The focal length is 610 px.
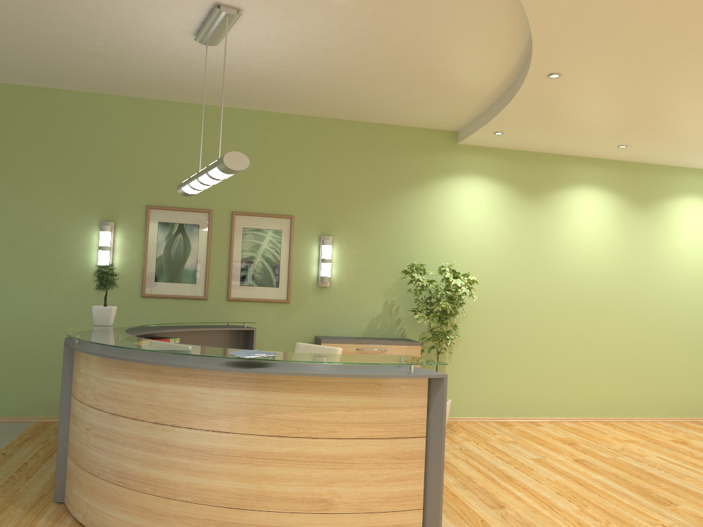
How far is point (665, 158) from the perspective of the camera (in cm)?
764

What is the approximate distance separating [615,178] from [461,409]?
3.58 metres

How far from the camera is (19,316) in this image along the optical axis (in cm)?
631

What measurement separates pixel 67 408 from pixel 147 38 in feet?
9.78

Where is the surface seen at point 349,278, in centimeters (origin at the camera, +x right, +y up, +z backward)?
(-2, -18, -706)

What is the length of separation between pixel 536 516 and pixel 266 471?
214cm

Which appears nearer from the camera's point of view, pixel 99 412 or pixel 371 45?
pixel 99 412

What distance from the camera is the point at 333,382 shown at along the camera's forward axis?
3211 millimetres

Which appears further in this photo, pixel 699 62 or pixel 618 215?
pixel 618 215

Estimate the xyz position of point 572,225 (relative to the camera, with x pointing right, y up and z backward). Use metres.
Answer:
(2.79, 0.48, -7.70)

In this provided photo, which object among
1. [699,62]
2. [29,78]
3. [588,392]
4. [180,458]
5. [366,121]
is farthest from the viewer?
[588,392]

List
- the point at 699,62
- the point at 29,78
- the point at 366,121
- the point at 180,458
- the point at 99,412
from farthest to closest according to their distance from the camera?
the point at 366,121 > the point at 29,78 > the point at 699,62 > the point at 99,412 > the point at 180,458

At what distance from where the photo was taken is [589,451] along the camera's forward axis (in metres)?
6.13

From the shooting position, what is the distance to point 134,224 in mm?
6573

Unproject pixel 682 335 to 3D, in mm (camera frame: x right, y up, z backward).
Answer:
(4345, -950, -7986)

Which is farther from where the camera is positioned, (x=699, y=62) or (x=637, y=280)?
(x=637, y=280)

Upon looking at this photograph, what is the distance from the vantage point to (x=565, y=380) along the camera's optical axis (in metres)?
7.61

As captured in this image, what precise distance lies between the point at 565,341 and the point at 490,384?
113 cm

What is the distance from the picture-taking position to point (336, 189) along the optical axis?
23.2ft

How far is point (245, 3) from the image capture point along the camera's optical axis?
14.1 feet

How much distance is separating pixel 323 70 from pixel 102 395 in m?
3.42

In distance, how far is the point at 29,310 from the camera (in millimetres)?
6327

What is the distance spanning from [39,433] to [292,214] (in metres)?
3.38
